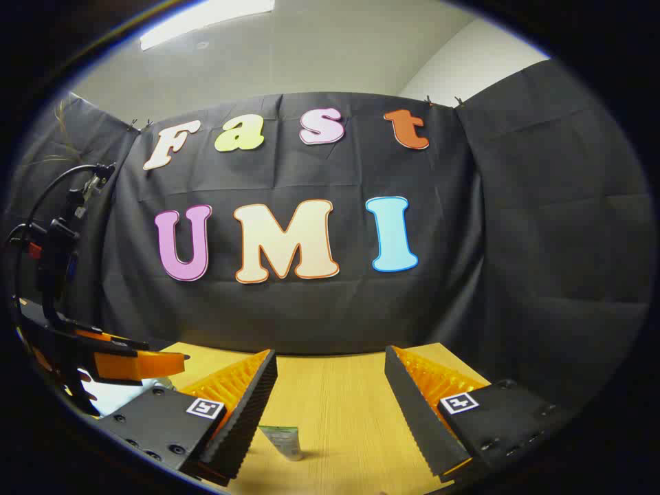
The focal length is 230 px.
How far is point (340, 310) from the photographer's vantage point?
73.4 cm

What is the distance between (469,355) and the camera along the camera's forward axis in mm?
726

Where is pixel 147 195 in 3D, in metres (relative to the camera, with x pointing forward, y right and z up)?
(0.739, -0.853, 0.286)

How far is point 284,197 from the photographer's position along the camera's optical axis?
0.78 meters

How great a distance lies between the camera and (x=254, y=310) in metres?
0.72

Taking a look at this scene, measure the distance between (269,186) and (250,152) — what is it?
0.708ft

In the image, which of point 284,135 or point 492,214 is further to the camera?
point 284,135

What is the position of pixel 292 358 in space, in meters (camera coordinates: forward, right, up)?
(0.703, -0.137, -0.457)

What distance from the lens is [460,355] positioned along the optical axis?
728 mm

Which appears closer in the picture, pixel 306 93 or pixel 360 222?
pixel 360 222

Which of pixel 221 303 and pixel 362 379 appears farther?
pixel 221 303

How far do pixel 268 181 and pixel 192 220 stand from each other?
1.118 feet

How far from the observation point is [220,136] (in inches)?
32.08

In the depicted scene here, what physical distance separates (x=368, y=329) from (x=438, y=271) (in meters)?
0.36

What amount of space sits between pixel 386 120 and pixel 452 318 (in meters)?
1.03

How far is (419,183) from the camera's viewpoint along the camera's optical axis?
2.627 ft

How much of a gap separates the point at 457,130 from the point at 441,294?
0.92 m

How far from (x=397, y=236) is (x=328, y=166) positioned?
1.328 ft

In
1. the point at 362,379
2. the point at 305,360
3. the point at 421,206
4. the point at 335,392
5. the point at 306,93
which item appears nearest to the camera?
the point at 335,392

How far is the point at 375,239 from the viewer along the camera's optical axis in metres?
0.77

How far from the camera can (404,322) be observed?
0.74 metres

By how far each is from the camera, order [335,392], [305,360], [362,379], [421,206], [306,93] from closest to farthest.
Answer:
1. [335,392]
2. [362,379]
3. [305,360]
4. [421,206]
5. [306,93]

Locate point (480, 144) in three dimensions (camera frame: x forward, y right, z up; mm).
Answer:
(747, 700, 555)
